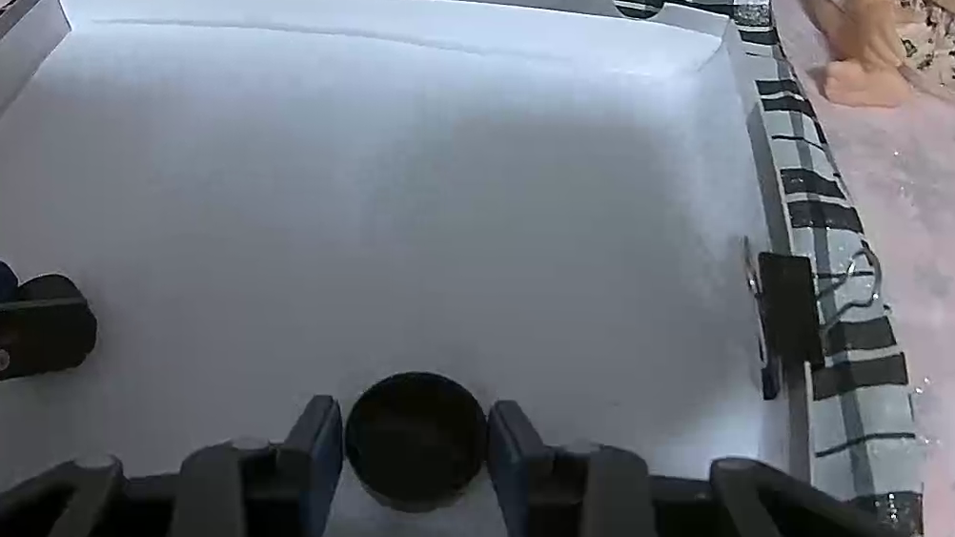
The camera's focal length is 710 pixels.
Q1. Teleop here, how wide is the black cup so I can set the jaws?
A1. about 3.2 cm

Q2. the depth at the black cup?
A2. about 15.4 cm

